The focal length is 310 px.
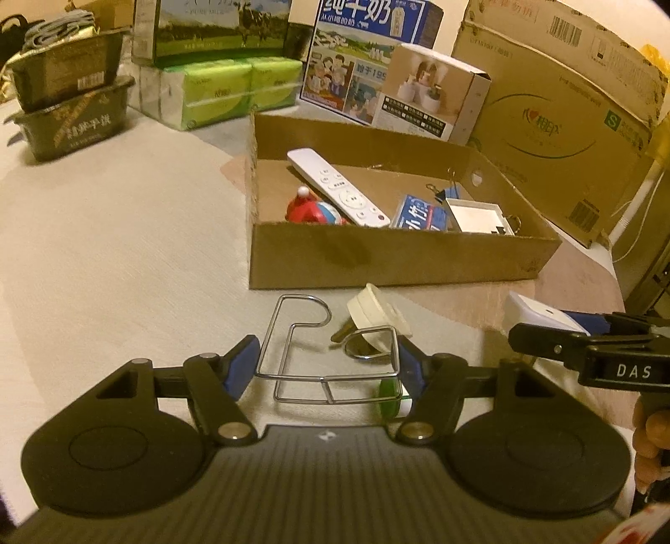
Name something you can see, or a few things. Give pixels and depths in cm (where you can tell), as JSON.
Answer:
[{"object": "small white box", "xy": [478, 216], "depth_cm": 32.4}, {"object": "white plug", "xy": [377, 314], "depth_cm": 18.7}, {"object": "blue packet", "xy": [419, 218], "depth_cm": 29.0}, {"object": "bent wire rack", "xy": [331, 356]}, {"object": "white remote", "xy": [335, 188], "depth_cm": 32.6}]

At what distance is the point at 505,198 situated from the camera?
1.208 feet

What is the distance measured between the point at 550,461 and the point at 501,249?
0.831 ft

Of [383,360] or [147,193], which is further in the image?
[147,193]

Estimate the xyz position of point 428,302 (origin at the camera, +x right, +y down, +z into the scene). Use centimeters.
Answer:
(8.8, 3.2, 26.1)

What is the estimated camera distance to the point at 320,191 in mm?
341

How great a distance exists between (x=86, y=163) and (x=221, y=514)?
1.441 ft

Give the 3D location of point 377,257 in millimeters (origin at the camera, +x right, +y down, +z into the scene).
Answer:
(37, -6, 229)

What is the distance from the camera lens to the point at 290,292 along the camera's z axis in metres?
0.24

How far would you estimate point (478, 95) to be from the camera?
0.39m

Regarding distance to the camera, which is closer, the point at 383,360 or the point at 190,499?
the point at 190,499

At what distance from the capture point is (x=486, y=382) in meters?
0.09

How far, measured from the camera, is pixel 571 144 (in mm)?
380

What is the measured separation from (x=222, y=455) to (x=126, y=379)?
0.05 meters

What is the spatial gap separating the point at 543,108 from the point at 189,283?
1.860 feet

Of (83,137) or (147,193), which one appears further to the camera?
(83,137)

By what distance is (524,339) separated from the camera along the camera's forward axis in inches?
6.30

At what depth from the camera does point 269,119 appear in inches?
13.11
